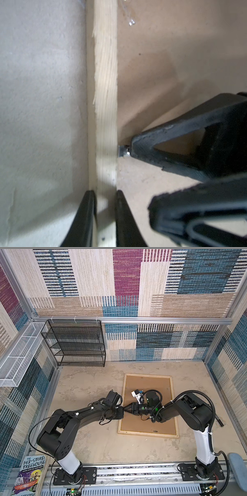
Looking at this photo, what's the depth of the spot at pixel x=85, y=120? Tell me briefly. Roughly 9.4 cm.
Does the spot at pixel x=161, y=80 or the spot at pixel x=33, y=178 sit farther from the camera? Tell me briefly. the spot at pixel x=161, y=80
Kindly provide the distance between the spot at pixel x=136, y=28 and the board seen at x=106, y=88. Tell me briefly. About 5.7 cm.
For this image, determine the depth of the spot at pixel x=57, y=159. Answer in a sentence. I'd say 9.0 cm.
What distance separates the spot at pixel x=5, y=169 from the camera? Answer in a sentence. I'd estimate 7.6 cm.
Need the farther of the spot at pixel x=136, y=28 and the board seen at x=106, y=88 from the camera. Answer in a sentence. The spot at pixel x=136, y=28 is the farther one.
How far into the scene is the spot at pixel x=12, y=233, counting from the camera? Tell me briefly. Roughly 8.2 cm from the viewpoint.
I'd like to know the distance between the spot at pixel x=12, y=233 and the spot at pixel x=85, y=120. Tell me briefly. Best guess: 8.4 cm.
